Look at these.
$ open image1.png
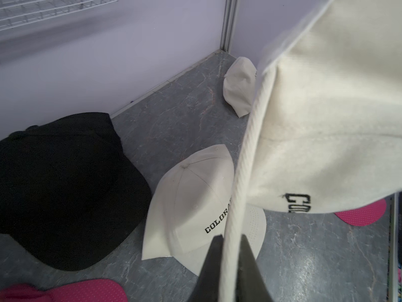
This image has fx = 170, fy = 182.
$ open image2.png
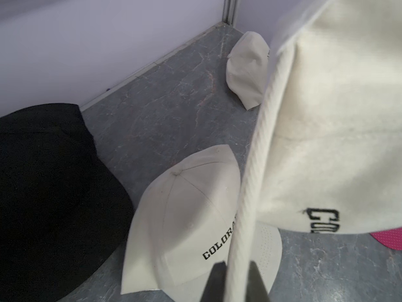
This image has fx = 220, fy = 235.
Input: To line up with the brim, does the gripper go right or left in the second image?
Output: left
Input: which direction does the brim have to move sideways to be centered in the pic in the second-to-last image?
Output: right
